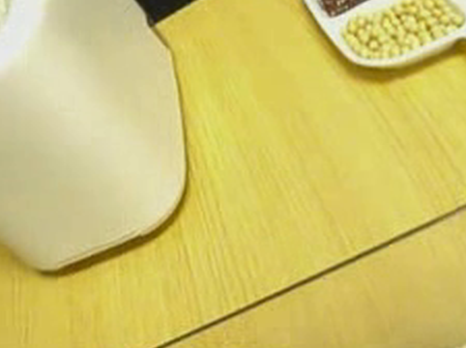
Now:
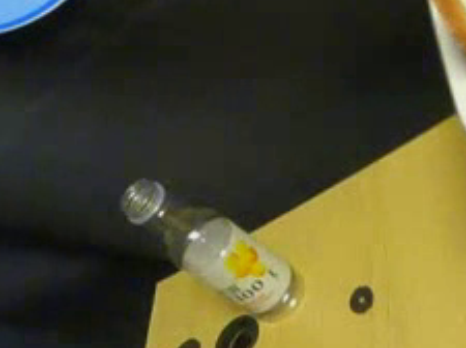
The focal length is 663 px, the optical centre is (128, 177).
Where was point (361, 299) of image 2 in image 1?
out of view
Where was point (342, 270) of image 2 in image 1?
out of view
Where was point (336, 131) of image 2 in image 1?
out of view
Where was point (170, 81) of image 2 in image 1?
out of view
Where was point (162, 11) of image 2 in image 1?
out of view
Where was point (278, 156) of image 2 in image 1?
out of view
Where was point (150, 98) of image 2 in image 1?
out of view
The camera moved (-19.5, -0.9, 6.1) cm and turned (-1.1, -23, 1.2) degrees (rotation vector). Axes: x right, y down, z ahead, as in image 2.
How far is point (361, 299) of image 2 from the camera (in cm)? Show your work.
Same point in image 1: out of view, so can't triangulate
Depth ≈ 58.2 cm
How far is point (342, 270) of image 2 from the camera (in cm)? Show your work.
Same point in image 1: out of view, so can't triangulate
Depth ≈ 62.6 cm
